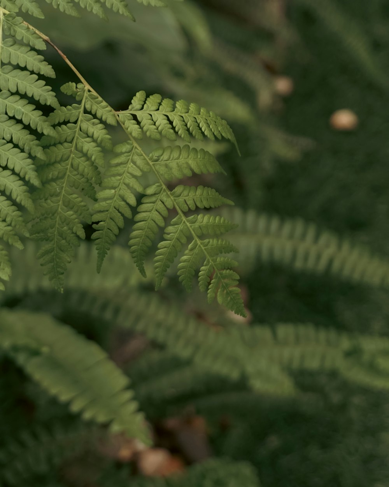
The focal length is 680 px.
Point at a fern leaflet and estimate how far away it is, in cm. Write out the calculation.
Position in the image: (68, 178)
Endpoints: (55, 286), (84, 86)
Span in the image = √((84 - 55)² + (286 - 86)²) = 202 px
Physical span ≈ 8.5 cm
Distance from the camera = focal length × physical span / span in the image = 680 × 8.5 / 202 = 28.6 cm
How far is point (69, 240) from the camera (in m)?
0.29
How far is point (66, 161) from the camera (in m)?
0.28
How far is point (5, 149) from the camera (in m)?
0.28
